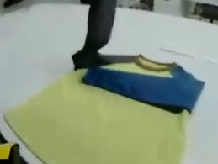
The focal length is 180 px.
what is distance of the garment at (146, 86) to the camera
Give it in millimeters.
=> 454 mm
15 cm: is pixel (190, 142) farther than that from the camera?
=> yes
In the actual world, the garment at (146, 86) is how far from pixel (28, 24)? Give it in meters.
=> 0.946 m
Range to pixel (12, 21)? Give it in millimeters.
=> 1201 mm
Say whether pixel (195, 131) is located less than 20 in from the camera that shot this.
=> yes
